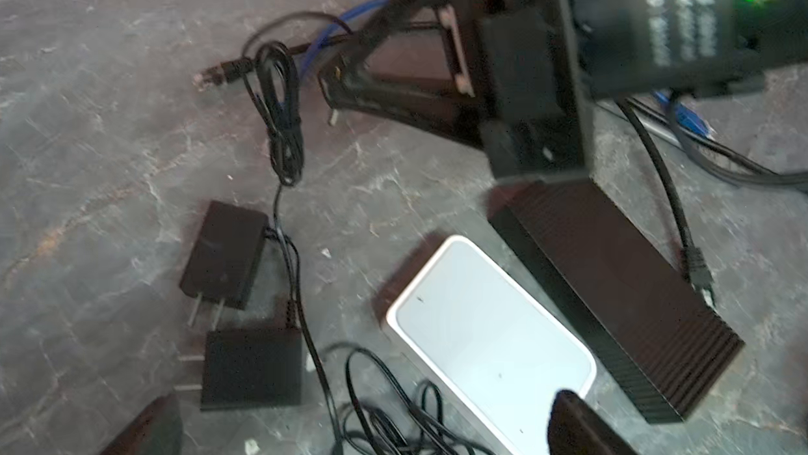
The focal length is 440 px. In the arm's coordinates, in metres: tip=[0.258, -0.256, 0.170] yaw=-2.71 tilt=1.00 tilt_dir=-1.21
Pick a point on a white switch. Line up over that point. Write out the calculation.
White switch: at (488, 355)
Where the gripper would land: (324, 433)
Gap right in the picture ~ 0.086 m
Gap up in the picture ~ 0.034 m
Picture right, in the arm's axes = (cos(yaw), sin(yaw)) = (cos(-2.71), sin(-2.71)) = (-0.908, -0.418)
Picture up, in the arm's axes = (-sin(yaw), cos(yaw)) = (0.418, -0.908)
Move = gap right * picture right + gap up * picture up = 0.086 * (-0.908, -0.418) + 0.034 * (0.418, -0.908) = (-0.064, -0.067) m
Goal = tip + move = (0.258, -0.256) + (-0.064, -0.067) = (0.194, -0.323) m
Length of the move = sqrt((-0.064)**2 + (-0.067)**2) = 0.093 m
Lined up before moving (within 0.02 m)? 0.093 >= 0.02, so no
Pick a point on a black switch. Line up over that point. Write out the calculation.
Black switch: at (617, 306)
Where the gripper would land: (324, 433)
Gap right in the picture ~ 0.167 m
Gap up in the picture ~ 0.059 m
Picture right, in the arm's axes = (cos(yaw), sin(yaw)) = (cos(-2.71), sin(-2.71)) = (-0.908, -0.418)
Picture up, in the arm's axes = (-sin(yaw), cos(yaw)) = (0.418, -0.908)
Move = gap right * picture right + gap up * picture up = 0.167 * (-0.908, -0.418) + 0.059 * (0.418, -0.908) = (-0.127, -0.123) m
Goal = tip + move = (0.258, -0.256) + (-0.127, -0.123) = (0.131, -0.379) m
Length of the move = sqrt((-0.127)**2 + (-0.123)**2) = 0.177 m
Lined up before moving (within 0.02 m)? 0.177 >= 0.02, so no
